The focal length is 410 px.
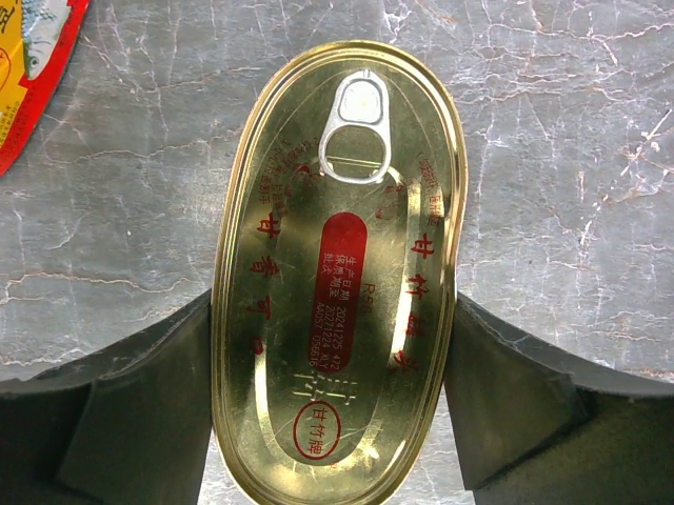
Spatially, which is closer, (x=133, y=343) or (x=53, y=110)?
(x=133, y=343)

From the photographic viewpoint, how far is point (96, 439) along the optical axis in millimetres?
64

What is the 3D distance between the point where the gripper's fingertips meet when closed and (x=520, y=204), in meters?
0.086

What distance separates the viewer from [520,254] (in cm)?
16.8

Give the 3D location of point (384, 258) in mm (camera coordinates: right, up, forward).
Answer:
(14, -1, 120)

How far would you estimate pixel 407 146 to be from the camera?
0.387 feet

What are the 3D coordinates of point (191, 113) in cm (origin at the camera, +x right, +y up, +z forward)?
(-5.6, 5.4, 15.7)

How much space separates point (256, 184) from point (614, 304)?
0.510 feet

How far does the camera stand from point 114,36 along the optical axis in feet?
0.503

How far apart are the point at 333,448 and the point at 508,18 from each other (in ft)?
0.550

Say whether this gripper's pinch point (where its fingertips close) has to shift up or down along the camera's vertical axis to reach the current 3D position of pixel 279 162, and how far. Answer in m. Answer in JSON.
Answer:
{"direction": "up", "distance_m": 0.043}

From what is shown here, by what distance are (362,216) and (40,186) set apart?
130mm

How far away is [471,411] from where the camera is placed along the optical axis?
11.0 centimetres

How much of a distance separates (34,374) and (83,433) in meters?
0.137

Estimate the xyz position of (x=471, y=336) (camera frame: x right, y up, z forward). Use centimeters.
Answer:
(3.6, -2.2, 11.0)

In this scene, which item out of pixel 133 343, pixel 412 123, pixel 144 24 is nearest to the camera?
pixel 133 343

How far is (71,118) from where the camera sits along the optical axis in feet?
0.511

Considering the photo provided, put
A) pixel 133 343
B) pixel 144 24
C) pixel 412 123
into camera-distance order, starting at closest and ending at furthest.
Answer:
pixel 133 343, pixel 412 123, pixel 144 24

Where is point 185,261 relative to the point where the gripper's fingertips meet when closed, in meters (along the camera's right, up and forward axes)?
(-0.058, 0.014, 0.014)

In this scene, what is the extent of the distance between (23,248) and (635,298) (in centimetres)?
25.1

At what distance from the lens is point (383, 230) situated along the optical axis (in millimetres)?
120

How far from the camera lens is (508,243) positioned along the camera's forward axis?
0.167 metres

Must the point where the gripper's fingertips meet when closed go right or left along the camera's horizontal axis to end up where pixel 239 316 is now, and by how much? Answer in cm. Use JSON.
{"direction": "left", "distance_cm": 2.7}

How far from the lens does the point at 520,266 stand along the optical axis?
168 mm

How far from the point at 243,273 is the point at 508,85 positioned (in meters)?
0.125

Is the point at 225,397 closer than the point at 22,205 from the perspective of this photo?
Yes
